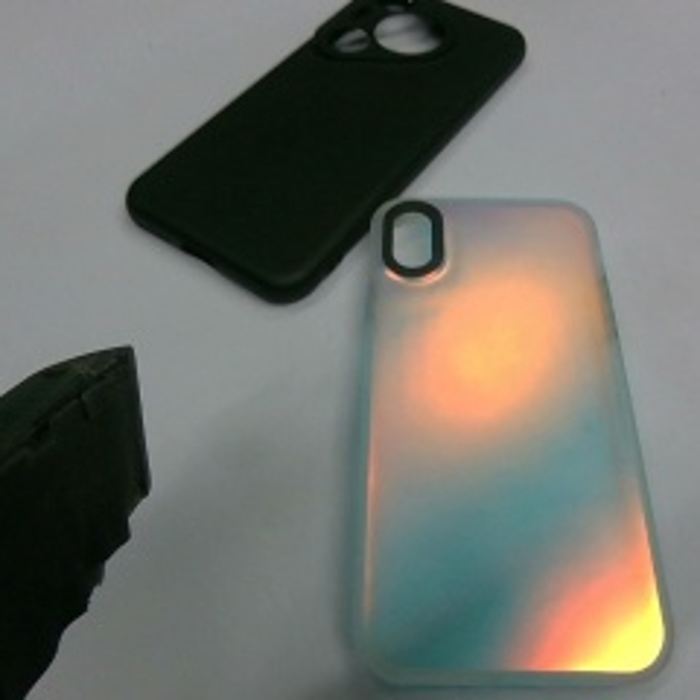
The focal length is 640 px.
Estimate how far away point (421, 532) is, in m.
0.163
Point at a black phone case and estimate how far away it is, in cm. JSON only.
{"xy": [325, 138], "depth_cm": 22.6}
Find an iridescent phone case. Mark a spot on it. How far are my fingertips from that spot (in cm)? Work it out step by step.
Where the fingertips would meet: pixel (450, 392), depth: about 11.4 cm
Iridescent phone case: pixel (508, 444), depth: about 17.5 cm
Forward = object depth - fingertip depth = 17.5 - 11.4 = 6.1 cm
Right of the fingertips: about 2.1 cm
Down from the fingertips: about 1.8 cm
Total distance = sqrt(forward^2 + right^2 + down^2) = sqrt(6.1^2 + 2.1^2 + 1.8^2) = 6.7 cm
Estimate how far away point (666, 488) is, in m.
0.172
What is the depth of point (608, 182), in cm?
23.1
